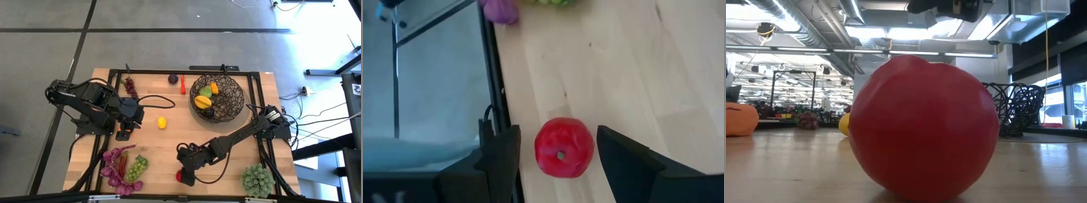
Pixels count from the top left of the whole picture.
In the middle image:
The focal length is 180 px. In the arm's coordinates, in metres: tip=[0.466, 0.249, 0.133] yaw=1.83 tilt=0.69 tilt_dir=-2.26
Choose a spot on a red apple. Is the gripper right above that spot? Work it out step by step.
Red apple: at (564, 147)
Where the gripper would land: (590, 134)
Offset right in the image: about -0.023 m
Offset up in the image: about -0.014 m
Image right, in the arm's axes = (cos(yaw), sin(yaw)) = (cos(1.83), sin(1.83)) = (-0.256, 0.967)
Image up, in the arm's axes = (-sin(yaw), cos(yaw)) = (-0.967, -0.256)
Move = offset right * image right + offset up * image up = -0.023 * (-0.256, 0.967) + (-0.014) * (-0.967, -0.256) = (0.019, -0.019) m
Target = tip + move = (0.466, 0.249) + (0.019, -0.019) = (0.485, 0.230) m
Distance to move = sqrt(0.019^2 + (-0.019)^2) = 0.027 m
Lined up (within 0.02 m)? 0.027 >= 0.02, so no
